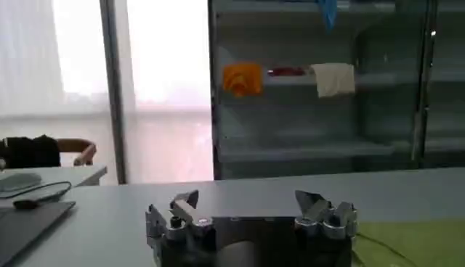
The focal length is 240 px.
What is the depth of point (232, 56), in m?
1.50
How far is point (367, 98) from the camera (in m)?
1.46
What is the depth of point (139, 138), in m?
1.74
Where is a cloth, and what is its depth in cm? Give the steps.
Pixel: (335, 75)
Edges: (316, 81), (354, 77)
Size in the image = √((354 − 316)² + (81 − 77)²) = 38 px
True size ≈ 19.5 cm
Depth = focal length × true size ÷ size in the image = 240 × 19.5 ÷ 38 = 123.2 cm
